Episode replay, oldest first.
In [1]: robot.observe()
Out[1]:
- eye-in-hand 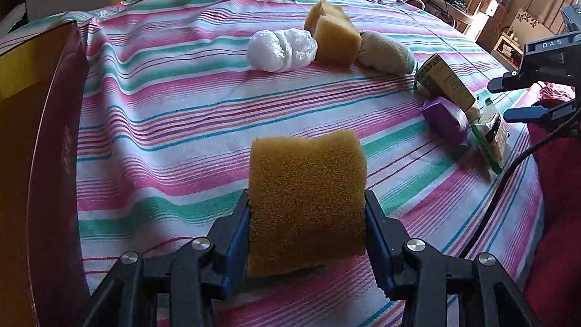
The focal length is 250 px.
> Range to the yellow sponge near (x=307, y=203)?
Roughly 10.5 centimetres
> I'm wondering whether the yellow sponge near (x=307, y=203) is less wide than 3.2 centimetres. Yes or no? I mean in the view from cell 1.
No
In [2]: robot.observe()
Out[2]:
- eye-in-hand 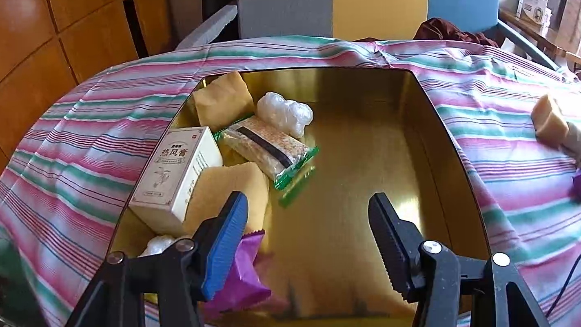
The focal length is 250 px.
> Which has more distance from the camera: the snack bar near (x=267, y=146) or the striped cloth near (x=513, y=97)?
The striped cloth
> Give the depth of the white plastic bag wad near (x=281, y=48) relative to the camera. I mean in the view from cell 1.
Roughly 21.5 centimetres
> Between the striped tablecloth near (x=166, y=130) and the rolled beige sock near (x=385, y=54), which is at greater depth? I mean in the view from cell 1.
The rolled beige sock
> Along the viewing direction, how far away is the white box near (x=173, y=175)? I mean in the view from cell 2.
Roughly 18.6 centimetres
